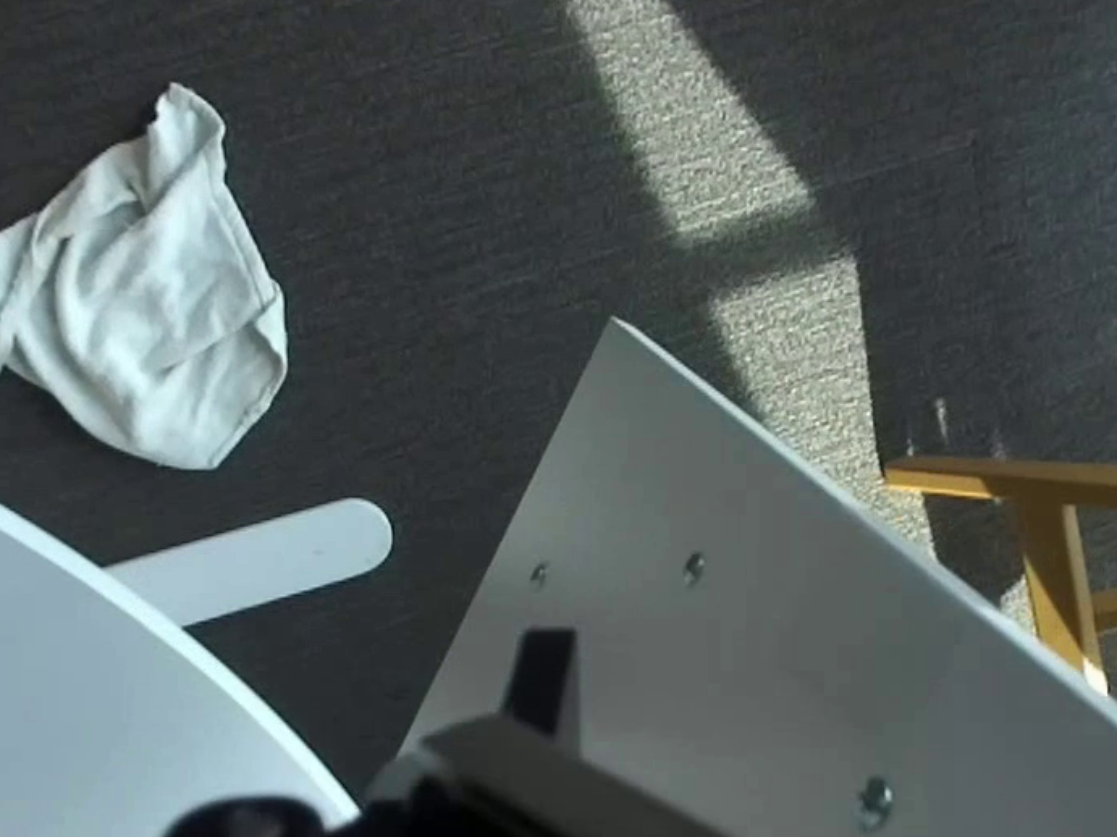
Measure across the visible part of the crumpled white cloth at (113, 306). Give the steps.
Physical span ≈ 29.1 cm
Endpoints: (47, 203), (216, 465)
Apparent span = √((216 - 47)² + (465 - 203)²) = 312 px
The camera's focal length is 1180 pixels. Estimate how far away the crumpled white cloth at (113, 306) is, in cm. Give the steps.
Depth = focal length × physical span / apparent span = 1180 × 29.1 / 312 = 110.1 cm
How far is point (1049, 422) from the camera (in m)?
1.612
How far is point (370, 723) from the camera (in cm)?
144.4
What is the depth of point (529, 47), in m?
1.255
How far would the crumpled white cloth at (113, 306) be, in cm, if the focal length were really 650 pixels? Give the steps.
Depth = focal length × physical span / apparent span = 650 × 29.1 / 312 = 60.6 cm
